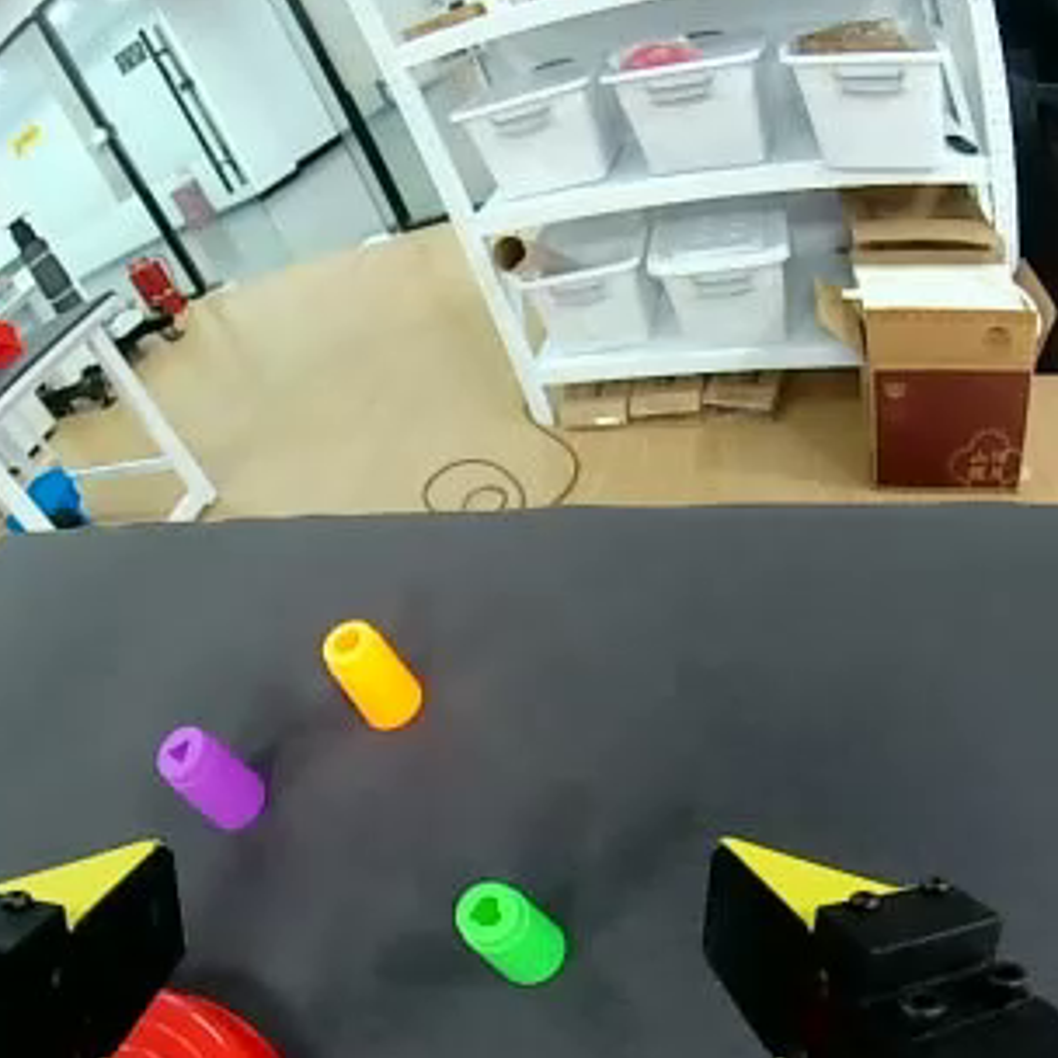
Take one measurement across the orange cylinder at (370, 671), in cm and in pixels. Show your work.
Actual size ≈ 6.0 cm
Edges: (338, 626), (407, 722)
Size in the image = √((407 - 338)² + (722 - 626)²) = 118 px
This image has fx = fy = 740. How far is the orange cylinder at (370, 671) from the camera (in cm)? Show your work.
Depth = focal length × actual size / size in the image = 740 × 6.0 / 118 = 37.6 cm
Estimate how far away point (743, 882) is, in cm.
10.3
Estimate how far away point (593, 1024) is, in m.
0.240
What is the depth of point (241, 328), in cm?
323.2
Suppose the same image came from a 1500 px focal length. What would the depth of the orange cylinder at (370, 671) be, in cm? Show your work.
Depth = focal length × actual size / size in the image = 1500 × 6.0 / 118 = 76.3 cm
